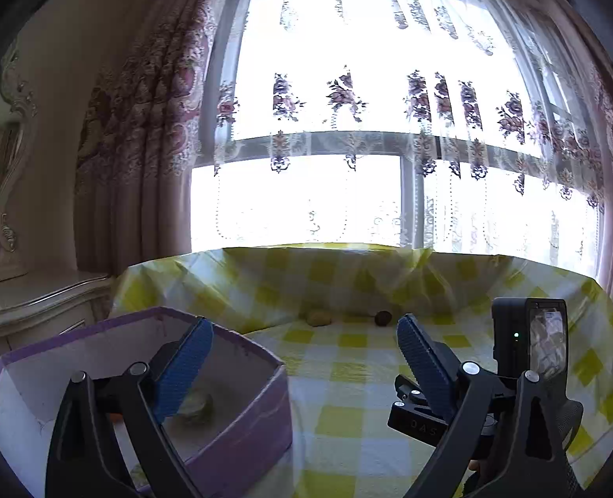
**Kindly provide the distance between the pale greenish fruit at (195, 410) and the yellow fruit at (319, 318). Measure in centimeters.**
36.8

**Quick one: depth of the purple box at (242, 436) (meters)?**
0.132

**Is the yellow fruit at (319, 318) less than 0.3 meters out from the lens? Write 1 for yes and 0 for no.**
0

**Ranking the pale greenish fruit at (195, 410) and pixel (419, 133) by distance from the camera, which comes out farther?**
pixel (419, 133)

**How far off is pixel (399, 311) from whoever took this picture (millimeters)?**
568

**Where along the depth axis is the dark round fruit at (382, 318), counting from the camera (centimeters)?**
53.5

